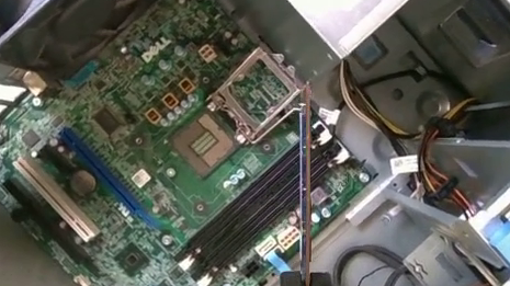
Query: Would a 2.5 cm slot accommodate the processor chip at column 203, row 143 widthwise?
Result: nope
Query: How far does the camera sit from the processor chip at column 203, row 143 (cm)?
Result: 35.8 cm
